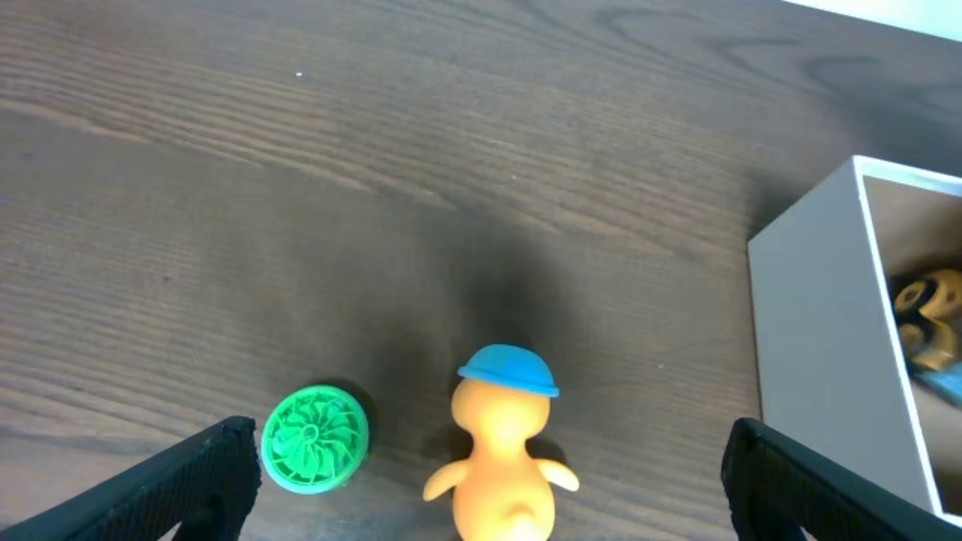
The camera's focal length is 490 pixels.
How far should I advance the hand so its fingertips are level with the blue cap? Say it as you would aloud. thirteen centimetres
Is the green ribbed disc less than 7 centimetres from the gripper's fingertips? Write 1 for yes and 0 for no. 0
With respect to the gripper, is the blue cap located on the left or on the right? right
